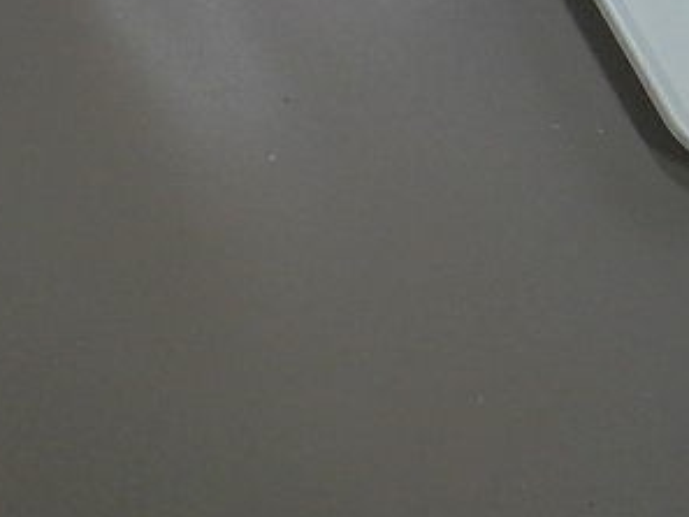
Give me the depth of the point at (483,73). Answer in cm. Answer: 41.2 centimeters or so.
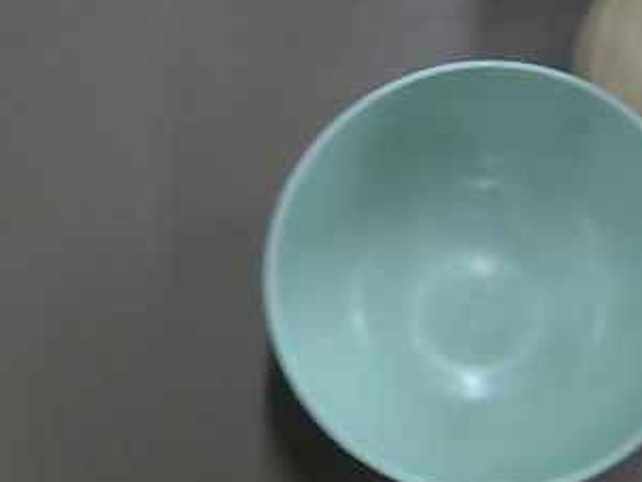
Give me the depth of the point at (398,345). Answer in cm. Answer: 33.1 centimeters or so.
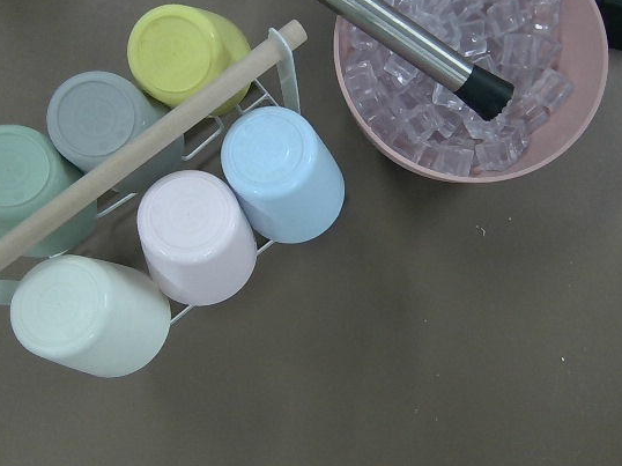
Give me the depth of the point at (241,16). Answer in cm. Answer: 48.2 centimeters or so.
